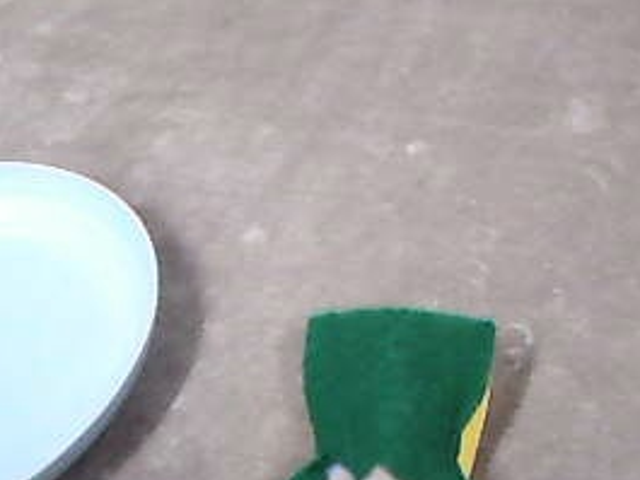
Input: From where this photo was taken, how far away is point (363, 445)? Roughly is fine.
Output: approximately 14 in
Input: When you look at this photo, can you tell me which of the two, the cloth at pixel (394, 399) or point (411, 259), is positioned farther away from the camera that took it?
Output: point (411, 259)
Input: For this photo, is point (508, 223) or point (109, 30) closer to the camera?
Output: point (508, 223)
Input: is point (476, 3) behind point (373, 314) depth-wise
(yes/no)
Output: yes
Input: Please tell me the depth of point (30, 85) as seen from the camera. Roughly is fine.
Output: approximately 23 in
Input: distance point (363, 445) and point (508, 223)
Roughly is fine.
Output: approximately 6 in
